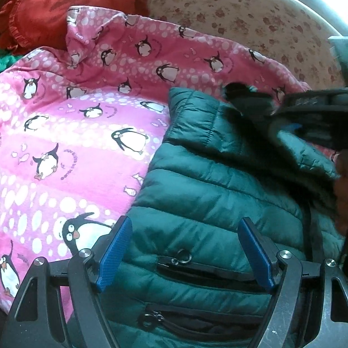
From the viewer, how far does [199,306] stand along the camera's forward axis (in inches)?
3.58

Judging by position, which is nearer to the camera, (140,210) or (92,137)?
(140,210)

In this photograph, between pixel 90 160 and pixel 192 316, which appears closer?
pixel 192 316

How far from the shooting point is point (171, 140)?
18.6 centimetres

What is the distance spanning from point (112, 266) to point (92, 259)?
13mm

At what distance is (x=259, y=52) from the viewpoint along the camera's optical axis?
29.3 cm

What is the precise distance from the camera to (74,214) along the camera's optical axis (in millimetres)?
123

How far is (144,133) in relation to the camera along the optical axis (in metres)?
0.221

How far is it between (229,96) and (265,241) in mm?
166

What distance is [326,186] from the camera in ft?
0.615

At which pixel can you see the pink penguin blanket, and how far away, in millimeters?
(55, 128), 194 millimeters

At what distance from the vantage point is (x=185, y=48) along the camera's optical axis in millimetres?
295

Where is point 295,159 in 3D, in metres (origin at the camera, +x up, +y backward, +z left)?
(0.019, -0.171, -0.145)

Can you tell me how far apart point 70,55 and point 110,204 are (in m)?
0.315

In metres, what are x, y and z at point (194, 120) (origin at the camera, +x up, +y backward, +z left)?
(0.063, -0.196, -0.023)

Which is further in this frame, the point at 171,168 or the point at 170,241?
the point at 171,168

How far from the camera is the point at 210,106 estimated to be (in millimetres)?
223

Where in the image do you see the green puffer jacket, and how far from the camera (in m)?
[209, 196], 0.145 m

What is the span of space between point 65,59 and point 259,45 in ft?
1.392
